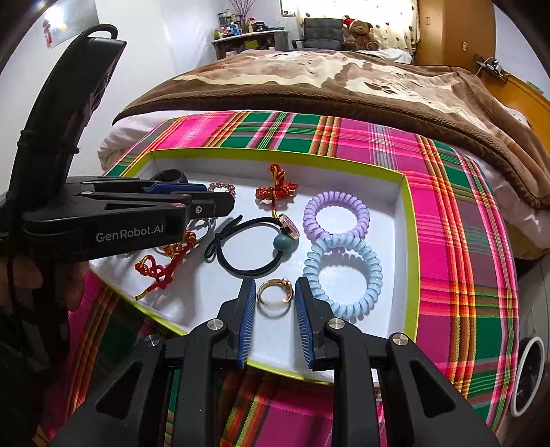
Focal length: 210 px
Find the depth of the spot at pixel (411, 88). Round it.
About 0.62 meters.

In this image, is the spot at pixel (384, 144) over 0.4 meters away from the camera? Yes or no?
No.

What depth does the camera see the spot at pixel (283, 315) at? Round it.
About 0.12 meters.

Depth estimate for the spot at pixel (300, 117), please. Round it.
About 0.28 meters.

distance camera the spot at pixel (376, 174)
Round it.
About 0.15 meters.

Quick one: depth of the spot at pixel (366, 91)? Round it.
About 0.52 meters.

